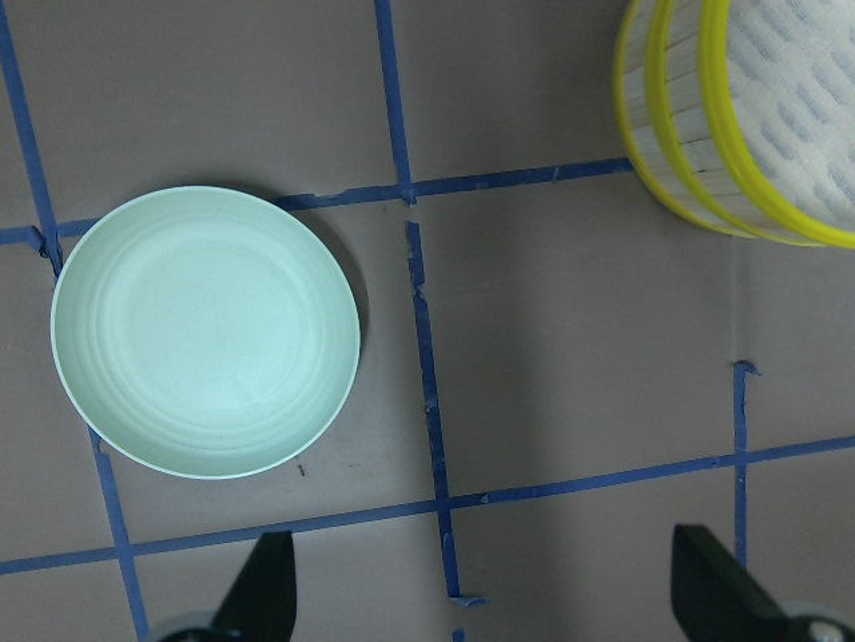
I'm wondering whether the plate is less wide than 10 cm. Write 1 for yes and 0 for no. -> 0
